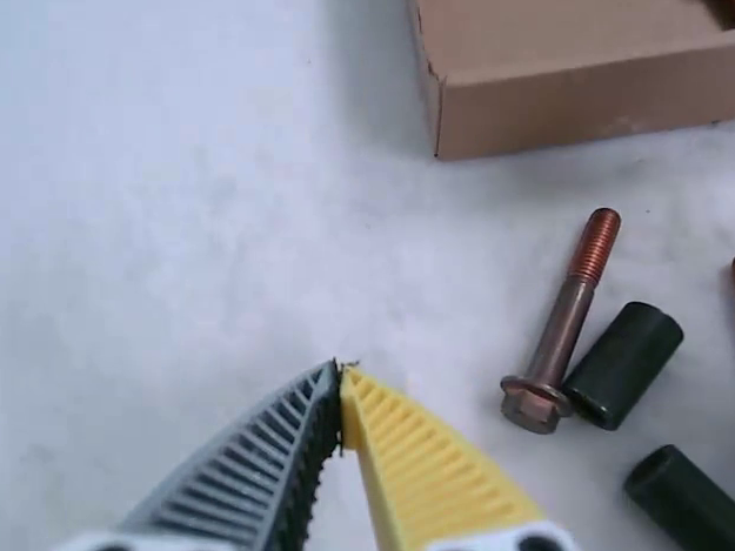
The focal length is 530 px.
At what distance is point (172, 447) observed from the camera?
162 mm

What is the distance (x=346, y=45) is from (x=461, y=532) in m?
0.20

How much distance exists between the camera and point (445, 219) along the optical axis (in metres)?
0.18

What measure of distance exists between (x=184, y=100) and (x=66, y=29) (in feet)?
0.25

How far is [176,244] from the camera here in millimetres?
190

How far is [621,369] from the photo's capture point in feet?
0.47

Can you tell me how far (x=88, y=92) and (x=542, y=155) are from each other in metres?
0.18

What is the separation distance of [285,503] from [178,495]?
0.02m

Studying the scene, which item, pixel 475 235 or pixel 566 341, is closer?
pixel 566 341

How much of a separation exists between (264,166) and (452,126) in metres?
0.07

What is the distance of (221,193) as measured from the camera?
19.6 cm

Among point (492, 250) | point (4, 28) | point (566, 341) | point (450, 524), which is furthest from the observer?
point (4, 28)

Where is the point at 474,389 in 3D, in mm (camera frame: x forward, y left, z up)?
(161, -32, -35)

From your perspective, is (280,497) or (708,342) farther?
(708,342)

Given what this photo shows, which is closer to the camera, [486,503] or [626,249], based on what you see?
[486,503]

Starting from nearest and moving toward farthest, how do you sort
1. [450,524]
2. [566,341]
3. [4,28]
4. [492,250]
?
[450,524]
[566,341]
[492,250]
[4,28]

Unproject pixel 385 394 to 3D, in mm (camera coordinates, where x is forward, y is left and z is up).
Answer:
(112, -4, -25)

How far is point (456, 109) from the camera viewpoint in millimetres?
162

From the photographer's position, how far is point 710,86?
165mm

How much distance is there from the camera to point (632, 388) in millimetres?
143

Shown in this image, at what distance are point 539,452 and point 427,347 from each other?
0.04 meters

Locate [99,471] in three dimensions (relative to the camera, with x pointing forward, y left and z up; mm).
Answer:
(161, 81, -59)

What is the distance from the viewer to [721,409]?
0.15 m
